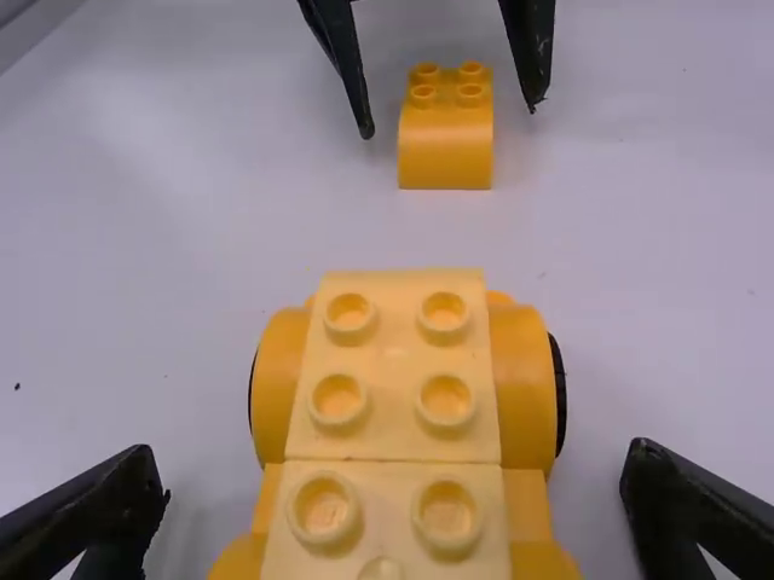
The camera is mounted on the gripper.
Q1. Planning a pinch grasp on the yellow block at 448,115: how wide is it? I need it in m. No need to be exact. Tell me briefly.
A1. A gripper closing on the yellow block at 448,115 needs an opening of about 0.03m.

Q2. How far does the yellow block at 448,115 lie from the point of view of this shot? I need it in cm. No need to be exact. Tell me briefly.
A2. From the lens, the yellow block at 448,115 is about 16cm away.

